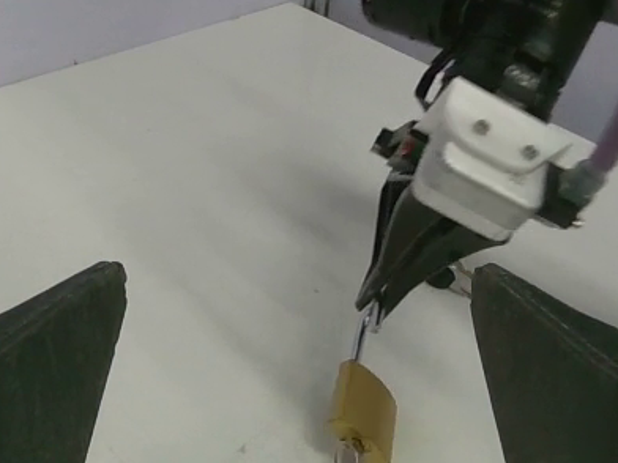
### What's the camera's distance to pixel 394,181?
13.7 inches

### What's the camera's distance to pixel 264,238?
18.7 inches

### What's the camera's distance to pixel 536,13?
11.0 inches

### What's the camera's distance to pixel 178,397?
14.4 inches

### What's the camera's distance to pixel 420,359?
15.8 inches

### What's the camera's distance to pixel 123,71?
25.7 inches

